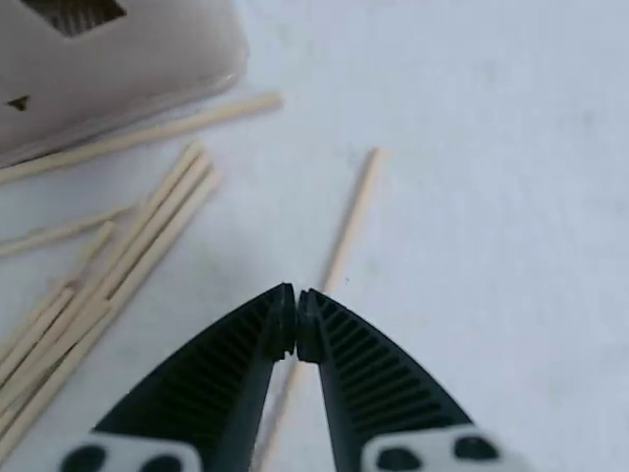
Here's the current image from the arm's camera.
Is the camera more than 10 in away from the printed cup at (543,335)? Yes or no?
Printed cup not visible

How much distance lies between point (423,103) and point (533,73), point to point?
1.8 in

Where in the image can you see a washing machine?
Not in this picture

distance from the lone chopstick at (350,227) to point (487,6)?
4.5 in

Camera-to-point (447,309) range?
7.6 in

